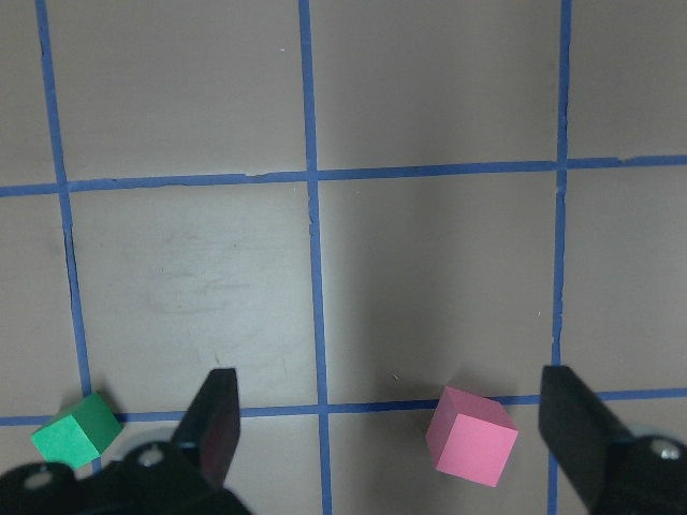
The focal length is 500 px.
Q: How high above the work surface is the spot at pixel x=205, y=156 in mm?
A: 0
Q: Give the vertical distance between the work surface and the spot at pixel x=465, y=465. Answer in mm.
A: 61
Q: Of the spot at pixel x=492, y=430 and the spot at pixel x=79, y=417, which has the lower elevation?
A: spot at pixel x=79, y=417
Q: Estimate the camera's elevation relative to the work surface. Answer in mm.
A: 484
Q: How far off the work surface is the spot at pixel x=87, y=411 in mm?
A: 26
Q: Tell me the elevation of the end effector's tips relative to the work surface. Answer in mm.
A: 333
